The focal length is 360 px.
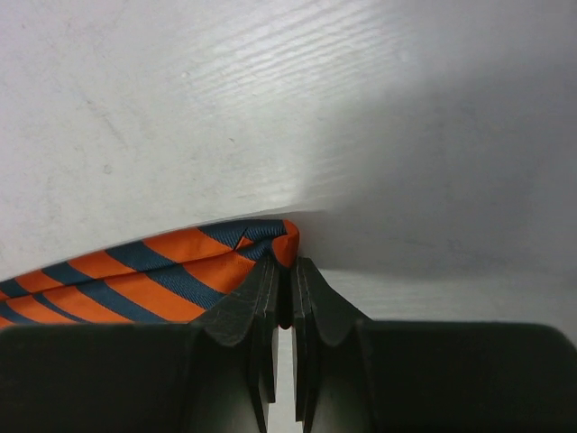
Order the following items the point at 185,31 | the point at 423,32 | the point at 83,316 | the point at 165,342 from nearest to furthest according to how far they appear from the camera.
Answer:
the point at 165,342
the point at 423,32
the point at 185,31
the point at 83,316

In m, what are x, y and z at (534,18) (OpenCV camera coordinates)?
(0.065, -0.051, 0.092)

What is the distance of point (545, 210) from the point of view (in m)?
0.112

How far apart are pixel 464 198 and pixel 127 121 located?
133 millimetres

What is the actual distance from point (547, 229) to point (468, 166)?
34 mm

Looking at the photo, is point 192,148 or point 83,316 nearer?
point 192,148

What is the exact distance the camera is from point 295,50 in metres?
0.114

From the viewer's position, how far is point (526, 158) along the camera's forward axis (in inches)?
4.23

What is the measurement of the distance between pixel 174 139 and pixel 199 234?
0.042 meters

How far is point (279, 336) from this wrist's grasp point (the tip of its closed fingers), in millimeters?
51

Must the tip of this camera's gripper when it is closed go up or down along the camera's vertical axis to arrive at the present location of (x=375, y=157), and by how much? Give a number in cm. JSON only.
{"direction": "up", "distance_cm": 3.9}

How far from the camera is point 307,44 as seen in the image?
11.2 cm

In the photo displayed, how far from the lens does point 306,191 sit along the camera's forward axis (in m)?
0.136

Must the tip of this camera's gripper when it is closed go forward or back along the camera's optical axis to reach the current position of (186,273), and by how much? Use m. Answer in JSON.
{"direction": "forward", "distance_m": 0.020}

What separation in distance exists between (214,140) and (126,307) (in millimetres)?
113

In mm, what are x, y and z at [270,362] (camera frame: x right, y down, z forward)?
(-4, 37, 88)

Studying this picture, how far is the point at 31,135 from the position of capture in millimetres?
168

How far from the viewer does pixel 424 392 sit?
29mm

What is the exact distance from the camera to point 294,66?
0.116 m

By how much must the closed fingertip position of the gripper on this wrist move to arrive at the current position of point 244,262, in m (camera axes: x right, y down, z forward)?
(-0.015, 0.002, 0.005)

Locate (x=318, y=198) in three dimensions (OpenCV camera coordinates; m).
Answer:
(0.012, -0.007, 0.136)

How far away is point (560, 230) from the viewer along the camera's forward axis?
11.4 cm

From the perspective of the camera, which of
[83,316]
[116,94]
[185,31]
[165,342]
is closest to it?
[165,342]

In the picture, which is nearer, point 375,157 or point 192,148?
point 375,157

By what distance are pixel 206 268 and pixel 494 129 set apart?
126 mm

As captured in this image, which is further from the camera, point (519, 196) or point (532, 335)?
point (519, 196)

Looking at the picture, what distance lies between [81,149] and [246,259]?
92 mm
